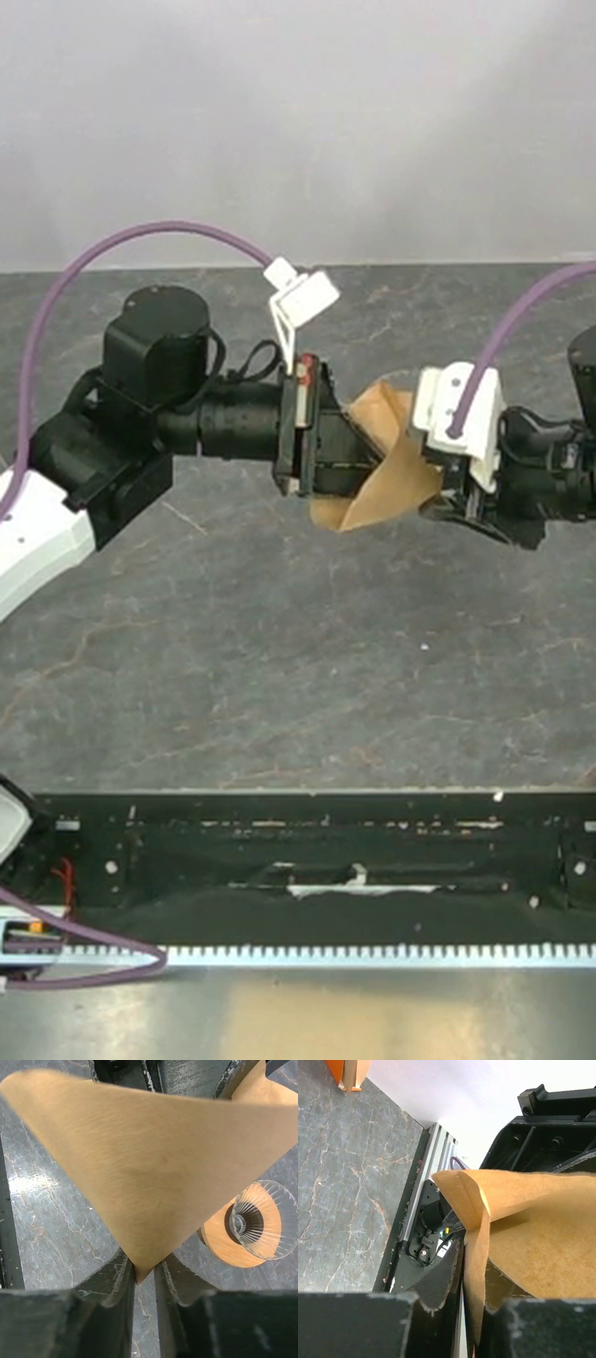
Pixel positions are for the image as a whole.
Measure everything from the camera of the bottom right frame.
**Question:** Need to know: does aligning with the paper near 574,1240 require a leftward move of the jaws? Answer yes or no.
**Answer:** no

